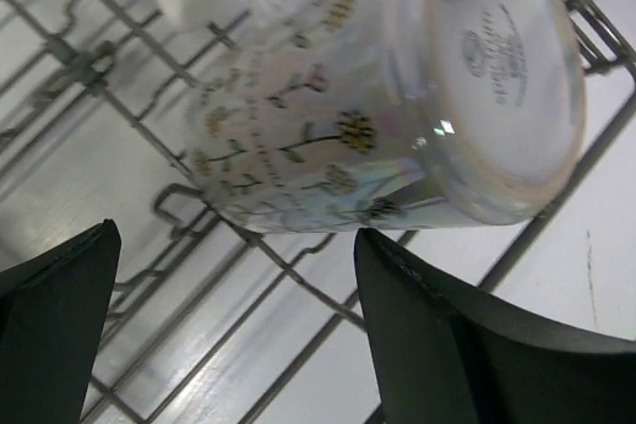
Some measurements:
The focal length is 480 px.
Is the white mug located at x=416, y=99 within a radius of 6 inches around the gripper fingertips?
yes

